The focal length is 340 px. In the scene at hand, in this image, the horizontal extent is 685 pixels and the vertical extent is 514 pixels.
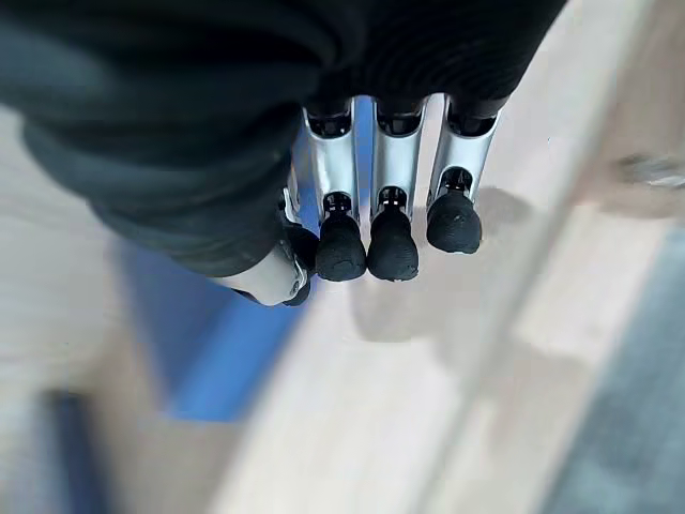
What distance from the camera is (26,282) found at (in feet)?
1.020

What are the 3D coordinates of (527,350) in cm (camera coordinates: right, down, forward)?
(11.2, 4.4, 18.8)

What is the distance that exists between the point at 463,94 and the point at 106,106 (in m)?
0.070

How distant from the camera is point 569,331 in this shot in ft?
0.615

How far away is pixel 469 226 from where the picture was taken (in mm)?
111

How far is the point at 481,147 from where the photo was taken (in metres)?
0.109

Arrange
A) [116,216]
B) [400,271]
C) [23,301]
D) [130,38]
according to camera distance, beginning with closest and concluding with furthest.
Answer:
[130,38] < [116,216] < [400,271] < [23,301]

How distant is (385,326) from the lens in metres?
0.190

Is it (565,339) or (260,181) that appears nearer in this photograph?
(260,181)

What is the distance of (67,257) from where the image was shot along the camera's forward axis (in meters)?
0.325

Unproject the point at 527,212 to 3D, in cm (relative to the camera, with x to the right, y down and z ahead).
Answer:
(10.4, -3.1, 17.5)

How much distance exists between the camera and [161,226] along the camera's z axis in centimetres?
6.0

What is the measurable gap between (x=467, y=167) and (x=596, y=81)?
0.435ft

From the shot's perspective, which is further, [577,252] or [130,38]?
[577,252]

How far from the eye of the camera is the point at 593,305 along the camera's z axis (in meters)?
0.189

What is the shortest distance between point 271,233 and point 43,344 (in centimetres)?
37.8
